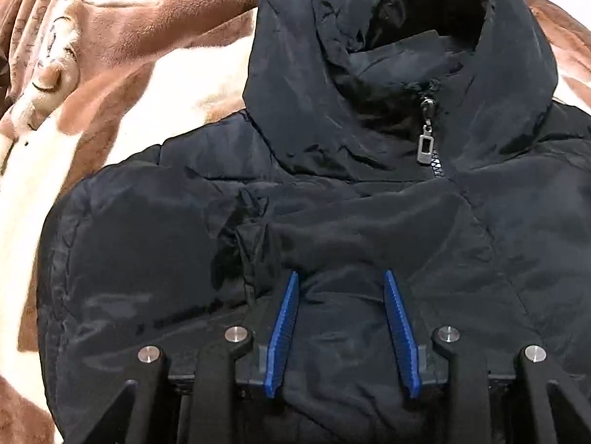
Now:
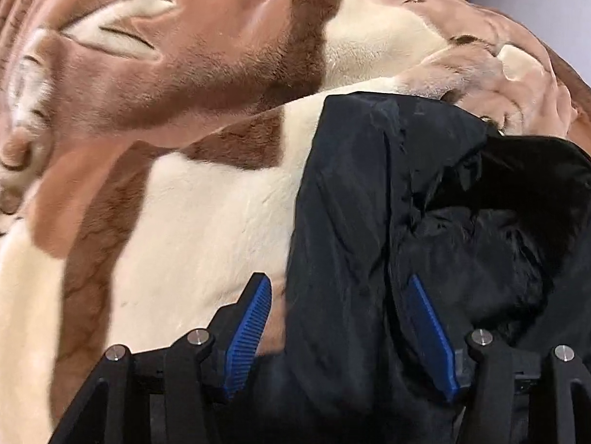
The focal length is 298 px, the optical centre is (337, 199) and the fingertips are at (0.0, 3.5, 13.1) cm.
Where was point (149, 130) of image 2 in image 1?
[154, 54]
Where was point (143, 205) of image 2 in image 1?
[150, 81]
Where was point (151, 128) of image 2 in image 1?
[155, 52]
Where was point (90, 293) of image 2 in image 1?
[100, 137]
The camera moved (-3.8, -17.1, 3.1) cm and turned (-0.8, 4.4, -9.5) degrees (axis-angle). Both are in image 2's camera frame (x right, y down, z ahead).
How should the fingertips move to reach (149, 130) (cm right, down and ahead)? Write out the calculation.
Same point in image 1: (154, 54)
Lens distortion: too large to triangulate
Depth ≈ 25.6 cm
Right of the camera ≈ -19.3 cm
Down from the camera ≈ -7.2 cm
From the fingertips = (right, down, depth) - fingertips = (-19.3, -7.2, 25.6) - (0.0, 3.5, 13.1) = (-19.3, -10.7, 12.5) cm
Is that point where the fingertips would close? no
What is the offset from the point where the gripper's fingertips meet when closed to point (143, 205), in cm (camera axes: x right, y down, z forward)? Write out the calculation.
Same point in image 1: (150, 81)
Lens distortion: too large to triangulate
Depth ≈ 21.1 cm
Right of the camera ≈ -16.2 cm
Down from the camera ≈ 0.5 cm
From the fingertips = (right, down, depth) - fingertips = (-16.2, 0.5, 21.1) - (0.0, 3.5, 13.1) = (-16.2, -3.0, 8.0) cm
Is that point where the fingertips would close? no
